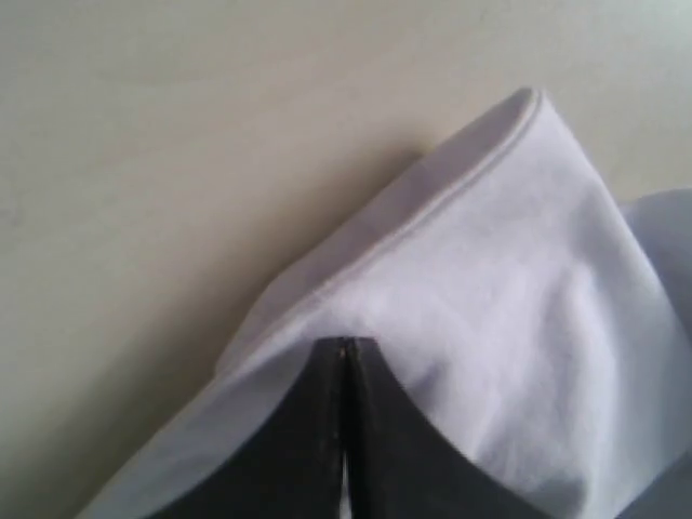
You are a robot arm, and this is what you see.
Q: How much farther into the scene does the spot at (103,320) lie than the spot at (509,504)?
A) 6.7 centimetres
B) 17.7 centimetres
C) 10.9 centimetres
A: A)
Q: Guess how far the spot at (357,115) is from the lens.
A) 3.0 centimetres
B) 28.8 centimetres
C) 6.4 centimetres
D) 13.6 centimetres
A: D)
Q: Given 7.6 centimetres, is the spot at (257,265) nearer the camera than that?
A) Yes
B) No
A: B)
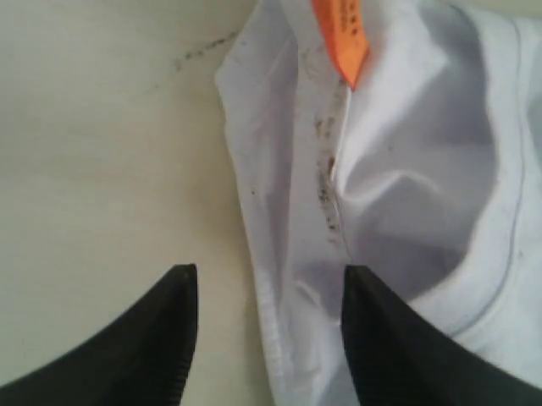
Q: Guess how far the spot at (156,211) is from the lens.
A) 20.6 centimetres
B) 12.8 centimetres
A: A)
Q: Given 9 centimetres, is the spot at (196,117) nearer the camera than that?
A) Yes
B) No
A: B)
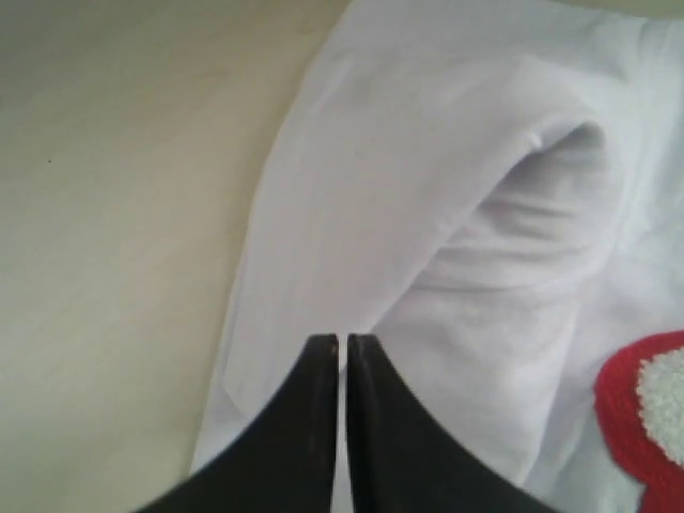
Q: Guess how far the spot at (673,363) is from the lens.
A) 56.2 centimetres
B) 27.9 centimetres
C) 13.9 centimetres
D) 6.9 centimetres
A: C)
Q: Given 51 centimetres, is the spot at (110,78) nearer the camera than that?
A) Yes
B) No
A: A)
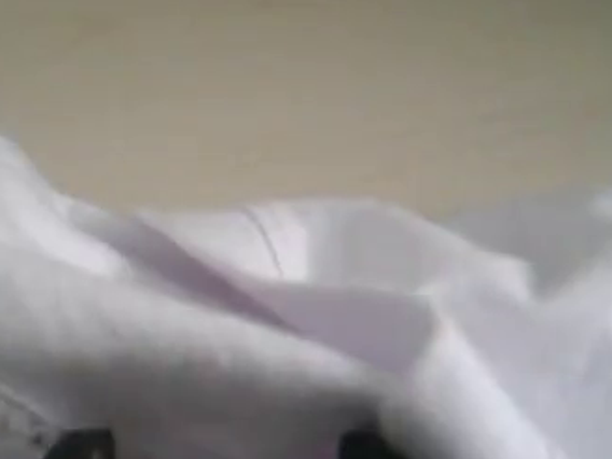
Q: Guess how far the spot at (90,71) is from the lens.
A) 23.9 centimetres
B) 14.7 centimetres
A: A)
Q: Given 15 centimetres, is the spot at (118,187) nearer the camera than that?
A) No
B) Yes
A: A)
